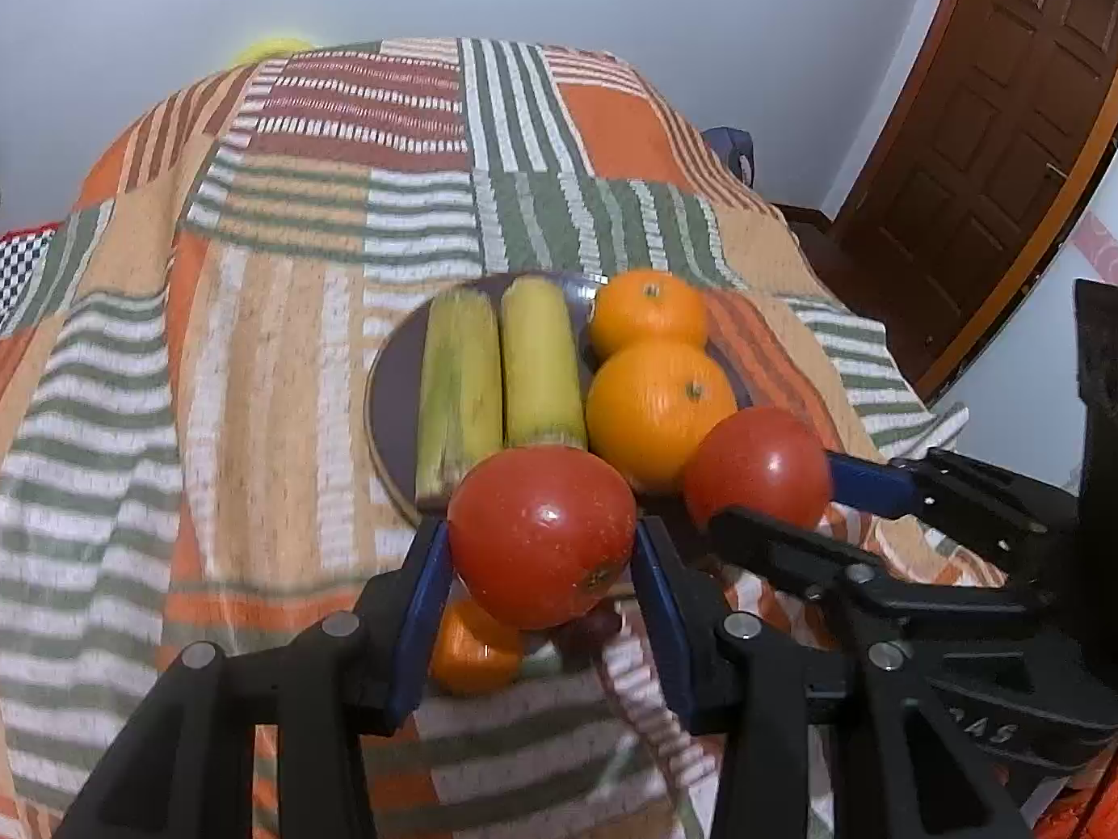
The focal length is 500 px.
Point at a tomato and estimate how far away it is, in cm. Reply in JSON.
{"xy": [544, 534], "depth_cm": 9.9}
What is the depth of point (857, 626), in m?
0.085
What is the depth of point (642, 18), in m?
1.015
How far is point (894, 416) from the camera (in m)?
0.307
